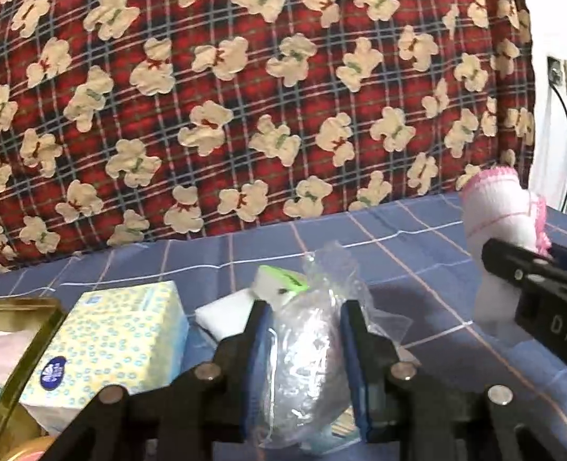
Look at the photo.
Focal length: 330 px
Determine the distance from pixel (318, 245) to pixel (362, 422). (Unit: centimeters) 34 cm
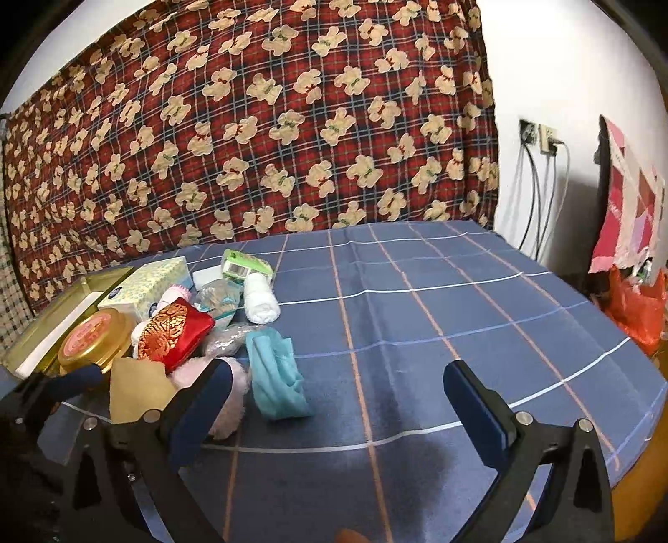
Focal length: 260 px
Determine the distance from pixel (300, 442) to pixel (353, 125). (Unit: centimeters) 54 cm
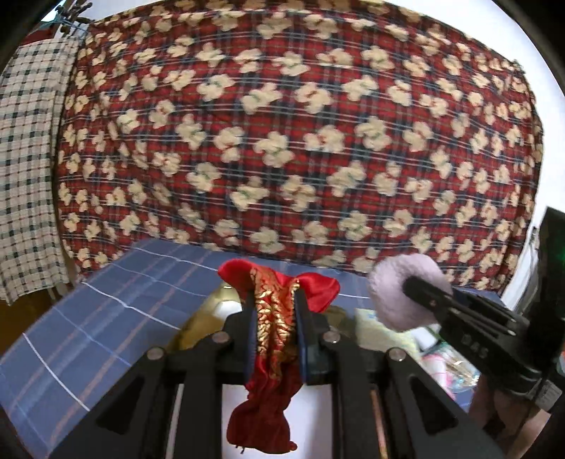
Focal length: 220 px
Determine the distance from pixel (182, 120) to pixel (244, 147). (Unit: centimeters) 16 cm
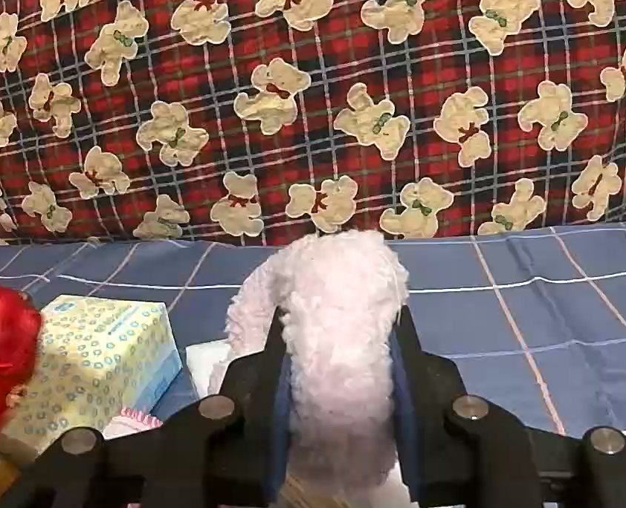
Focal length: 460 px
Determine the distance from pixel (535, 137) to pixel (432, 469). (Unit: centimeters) 43 cm
